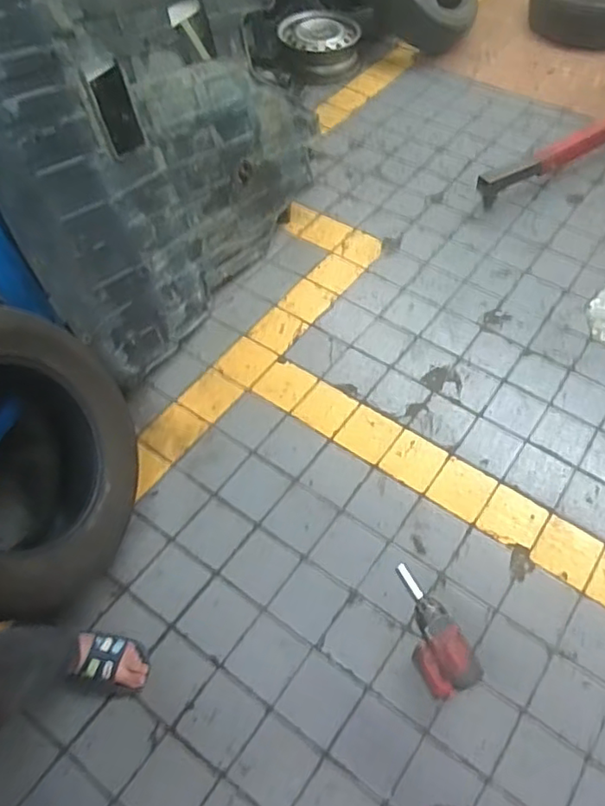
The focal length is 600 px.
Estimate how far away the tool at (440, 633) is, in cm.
126.0
